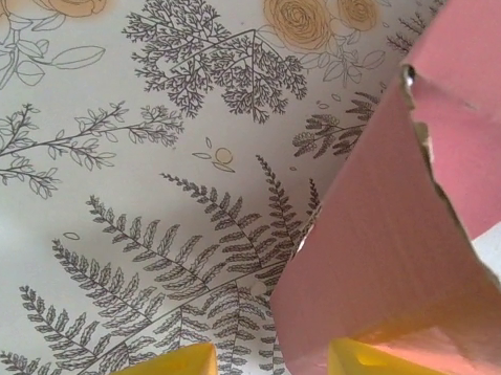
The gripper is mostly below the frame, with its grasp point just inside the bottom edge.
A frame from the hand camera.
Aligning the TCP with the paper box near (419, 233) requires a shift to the right.
